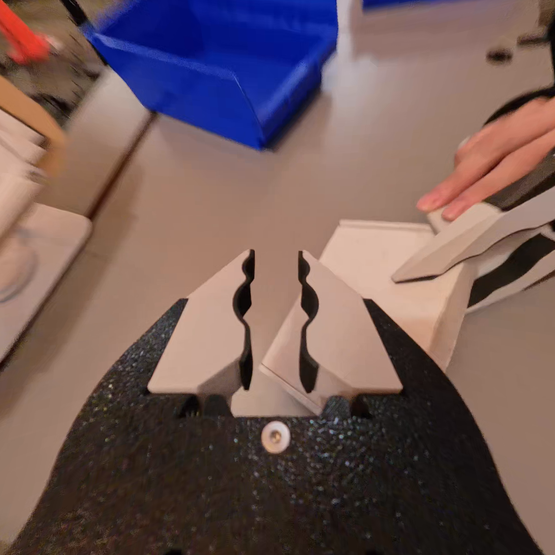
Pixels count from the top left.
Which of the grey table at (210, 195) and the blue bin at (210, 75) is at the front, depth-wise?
The blue bin
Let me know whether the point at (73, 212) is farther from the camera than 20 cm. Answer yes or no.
Yes
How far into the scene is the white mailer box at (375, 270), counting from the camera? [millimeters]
185 mm
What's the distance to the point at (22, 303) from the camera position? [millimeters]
302 mm
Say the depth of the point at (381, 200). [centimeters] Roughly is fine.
29 cm
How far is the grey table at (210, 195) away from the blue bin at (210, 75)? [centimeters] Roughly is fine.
13 cm
